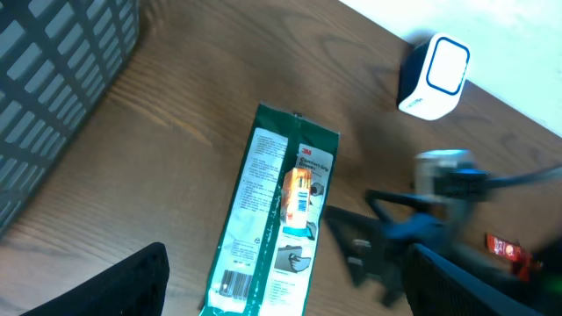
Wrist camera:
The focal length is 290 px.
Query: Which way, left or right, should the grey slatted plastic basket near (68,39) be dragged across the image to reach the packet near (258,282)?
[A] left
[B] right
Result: B
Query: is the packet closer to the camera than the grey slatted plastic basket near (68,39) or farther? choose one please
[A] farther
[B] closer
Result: A
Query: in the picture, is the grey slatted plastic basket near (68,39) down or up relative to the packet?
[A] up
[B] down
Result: A
